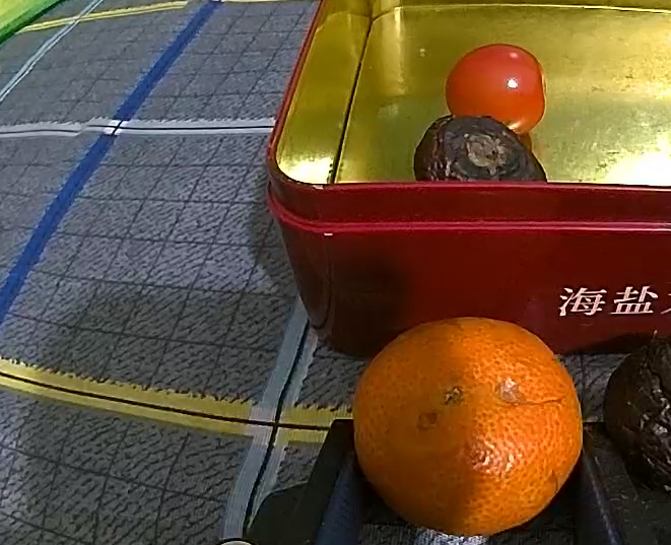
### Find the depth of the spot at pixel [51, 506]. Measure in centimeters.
That's 13 cm.

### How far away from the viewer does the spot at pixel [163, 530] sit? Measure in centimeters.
That's 13 cm.

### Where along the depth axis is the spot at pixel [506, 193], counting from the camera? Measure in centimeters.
I'd say 10 cm.

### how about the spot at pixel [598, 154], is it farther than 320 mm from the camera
No

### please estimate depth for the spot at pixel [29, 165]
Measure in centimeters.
23 cm or so.

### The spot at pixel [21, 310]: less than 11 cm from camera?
No

